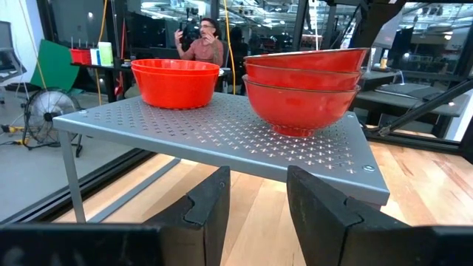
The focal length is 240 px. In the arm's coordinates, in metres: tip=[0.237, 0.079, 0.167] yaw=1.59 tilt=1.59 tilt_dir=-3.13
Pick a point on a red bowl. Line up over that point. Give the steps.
Red bowl: at (176, 82)
Spot straight below the gripper: below the image
Gap right in the image ≈ -0.092 m
Gap up in the image ≈ 0.215 m
Image right, in the arm's axes = (cos(yaw), sin(yaw)) = (cos(1.59), sin(1.59)) = (-0.019, 1.000)
Image up, in the arm's axes = (-sin(yaw), cos(yaw)) = (-1.000, -0.019)
Move = gap right × image right + gap up × image up = -0.092 × (-0.019, 1.000) + 0.215 × (-1.000, -0.019) = (-0.213, -0.096) m
Target = tip + move = (0.237, 0.079) + (-0.213, -0.096) = (0.024, -0.017) m
Distance to move = √((-0.213)² + (-0.096)²) = 0.234 m
Lined up to begin with (within 0.02 m)? 0.234 ≥ 0.02, so no
